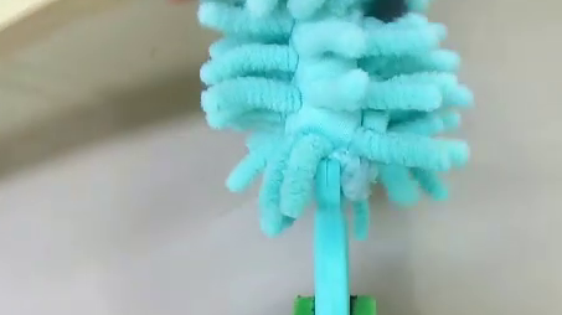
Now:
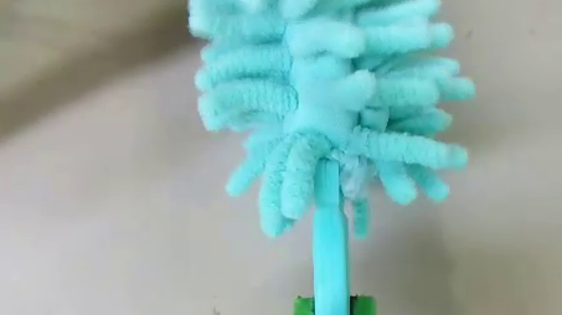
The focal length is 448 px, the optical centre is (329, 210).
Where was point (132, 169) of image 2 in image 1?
[122, 237]
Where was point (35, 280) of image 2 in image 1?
out of view
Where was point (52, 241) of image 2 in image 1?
[25, 305]
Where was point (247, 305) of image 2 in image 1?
out of view
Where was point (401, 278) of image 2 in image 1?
out of view
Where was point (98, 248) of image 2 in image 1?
out of view
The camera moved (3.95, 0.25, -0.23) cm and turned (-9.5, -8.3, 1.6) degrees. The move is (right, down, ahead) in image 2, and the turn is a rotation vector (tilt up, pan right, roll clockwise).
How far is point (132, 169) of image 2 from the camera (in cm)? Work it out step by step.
Same point in image 1: (122, 237)
Lens distortion: too large to triangulate
Depth by eye ≈ 26.8 cm
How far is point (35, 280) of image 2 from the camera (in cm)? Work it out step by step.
Same point in image 1: out of view, so can't triangulate
Depth by eye ≈ 30.1 cm
